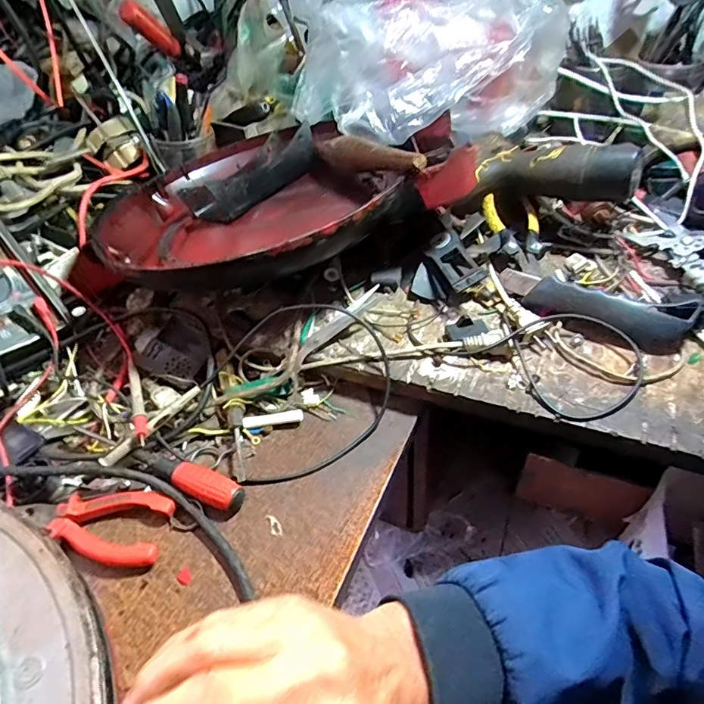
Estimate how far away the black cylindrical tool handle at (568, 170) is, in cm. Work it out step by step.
Opposite edges: (476, 173), (641, 173)
Actual size parallel to the image plane ≈ 16.5 cm
Size in the image = 641 − 476 = 165 px
Focal length ≈ 470 px
Distance = focal length × actual size / size in the image = 470 × 16.5 / 165 = 47.0 cm
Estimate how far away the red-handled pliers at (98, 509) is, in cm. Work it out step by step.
Opposite edges: (52, 517), (172, 517)
Actual size parallel to the image plane ≈ 9.1 cm
Size in the image = 172 − 52 = 120 px
Distance = focal length × actual size / size in the image = 470 × 9.1 / 120 = 35.6 cm
